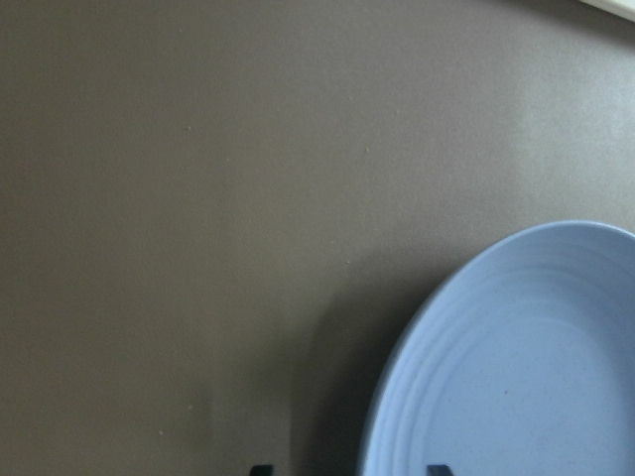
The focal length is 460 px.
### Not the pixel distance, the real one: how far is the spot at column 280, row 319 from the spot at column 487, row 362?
10.7 centimeters

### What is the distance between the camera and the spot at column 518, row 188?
24.6 centimeters

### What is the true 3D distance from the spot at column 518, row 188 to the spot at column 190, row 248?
17.2 centimeters

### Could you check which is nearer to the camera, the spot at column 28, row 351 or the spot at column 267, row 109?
The spot at column 28, row 351

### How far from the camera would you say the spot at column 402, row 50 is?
22.4 centimeters

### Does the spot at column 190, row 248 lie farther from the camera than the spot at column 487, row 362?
Nope

